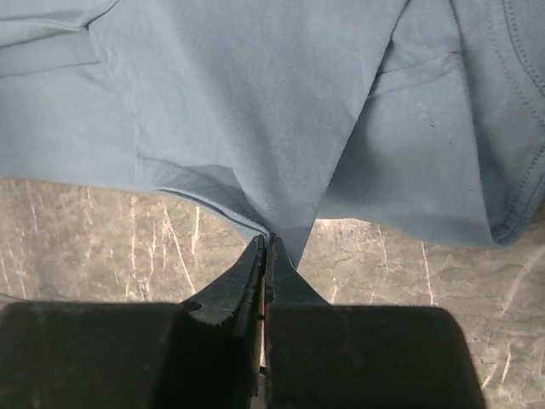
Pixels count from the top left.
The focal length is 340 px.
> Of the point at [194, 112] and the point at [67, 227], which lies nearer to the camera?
Closer: the point at [194, 112]
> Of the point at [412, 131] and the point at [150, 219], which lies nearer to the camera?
Closer: the point at [412, 131]
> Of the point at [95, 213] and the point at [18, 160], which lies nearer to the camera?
Closer: the point at [95, 213]
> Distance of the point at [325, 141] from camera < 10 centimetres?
No.
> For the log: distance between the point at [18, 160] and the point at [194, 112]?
I get 32.3 centimetres.
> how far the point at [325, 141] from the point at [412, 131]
My estimate is 4.4 centimetres.
